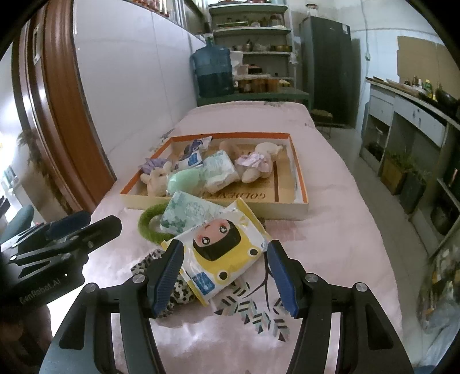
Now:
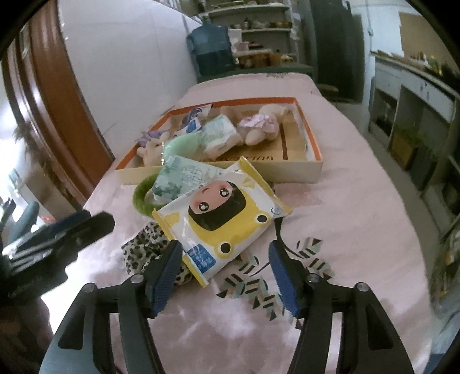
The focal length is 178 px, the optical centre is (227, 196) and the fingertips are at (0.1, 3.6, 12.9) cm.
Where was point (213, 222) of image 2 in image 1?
[213, 254]
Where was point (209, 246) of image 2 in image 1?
[210, 273]
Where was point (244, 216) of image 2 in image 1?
[239, 250]
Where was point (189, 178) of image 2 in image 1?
[192, 213]
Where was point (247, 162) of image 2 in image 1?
[243, 202]
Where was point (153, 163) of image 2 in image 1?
[157, 193]
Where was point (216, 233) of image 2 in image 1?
[216, 263]
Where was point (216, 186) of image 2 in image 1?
[216, 223]
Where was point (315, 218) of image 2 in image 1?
[299, 251]
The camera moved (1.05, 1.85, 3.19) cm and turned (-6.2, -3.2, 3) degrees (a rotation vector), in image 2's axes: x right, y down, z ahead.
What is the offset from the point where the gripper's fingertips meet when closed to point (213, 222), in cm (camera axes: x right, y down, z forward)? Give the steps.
Match in image 1: (213, 254)
Lens distortion: small
Without the rotation = (213, 254) rotated by (6.2, 3.2, -3) degrees = (226, 234)
Disparity in x = 226 − 213 = 13 px
Pixels from centre = 226 − 227 = -1 px
Depth = (focal length × move right − pixels from centre × move ahead) ÷ disparity = (178 × 1.05 − (-1) × 3.19) ÷ 13 = (186.9 − (-3.19)) ÷ 13 = 190.09 ÷ 13 = 14.6 cm
Right of the camera = (x − centre x) × depth ÷ focal length = (213 − 227) × 14.6 ÷ 178 = -1.1 cm
Down from the camera = (y − centre y) × depth ÷ focal length = (222 − 196) × 14.6 ÷ 178 = 2.1 cm
Offset = (right, down, depth) − fingertips = (-1.1, 2.1, 14.6) − (0.1, 3.6, 12.9) = (-1.2, -1.5, 1.7) cm
If I closed now, would that point be between the fingertips? no
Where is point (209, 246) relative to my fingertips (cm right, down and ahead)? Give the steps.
Match in image 1: (210, 273)
Lens distortion: small
Without the rotation = (210, 273) rotated by (6.2, 3.2, -3) degrees = (224, 251)
Disparity in x = 224 − 209 = 15 px
Pixels from centre = 224 − 227 = -3 px
Depth = (focal length × move right − pixels from centre × move ahead) ÷ disparity = (178 × 1.05 − (-3) × 3.19) ÷ 15 = (186.9 − (-9.57)) ÷ 15 = 196.47 ÷ 15 = 13.1 cm
Right of the camera = (x − centre x) × depth ÷ focal length = (209 − 227) × 13.1 ÷ 178 = -1.3 cm
Down from the camera = (y − centre y) × depth ÷ focal length = (246 − 196) × 13.1 ÷ 178 = 3.7 cm
Offset = (right, down, depth) − fingertips = (-1.3, 3.7, 13.1) − (0.1, 3.6, 12.9) = (-1.4, 0.1, 0.2) cm
If I closed now, would that point be between the fingertips? yes
